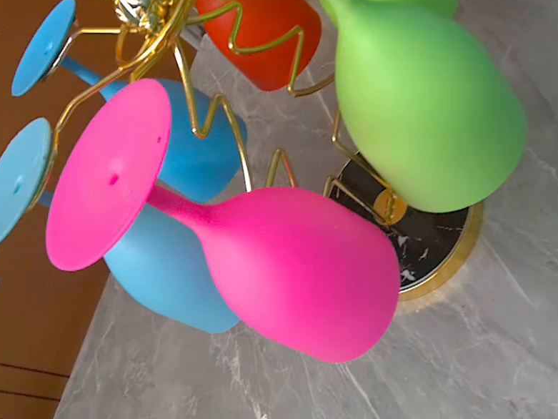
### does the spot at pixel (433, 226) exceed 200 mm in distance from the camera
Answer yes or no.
Yes

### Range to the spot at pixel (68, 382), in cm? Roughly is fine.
That's 74 cm.

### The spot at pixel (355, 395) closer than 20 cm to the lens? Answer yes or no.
No

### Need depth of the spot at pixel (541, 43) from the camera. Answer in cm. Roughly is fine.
It's roughly 43 cm from the lens.

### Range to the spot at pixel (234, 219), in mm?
About 230 mm.

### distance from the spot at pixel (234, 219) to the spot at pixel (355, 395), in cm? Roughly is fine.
Around 26 cm, point to point.

